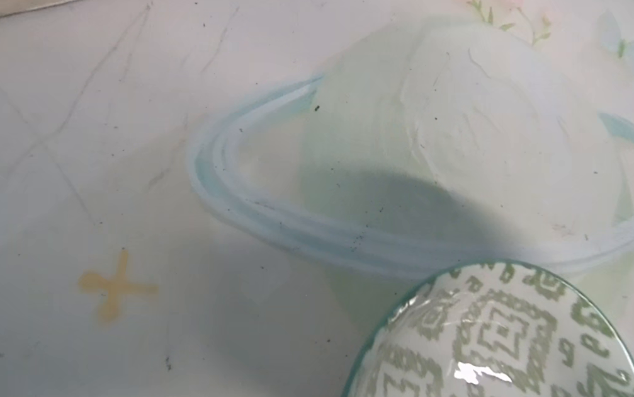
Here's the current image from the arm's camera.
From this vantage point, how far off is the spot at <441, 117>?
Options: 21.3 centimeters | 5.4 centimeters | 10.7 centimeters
21.3 centimeters
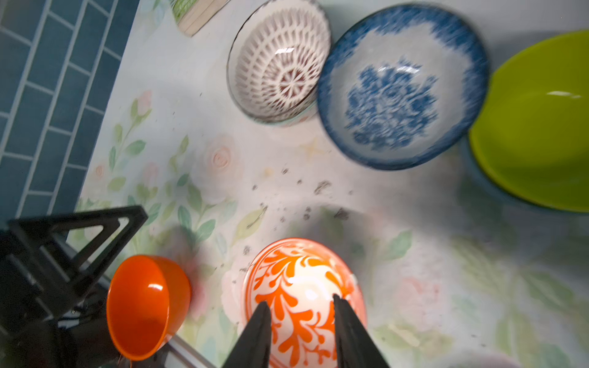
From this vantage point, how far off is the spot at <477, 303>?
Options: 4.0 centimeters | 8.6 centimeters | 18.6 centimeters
18.6 centimeters
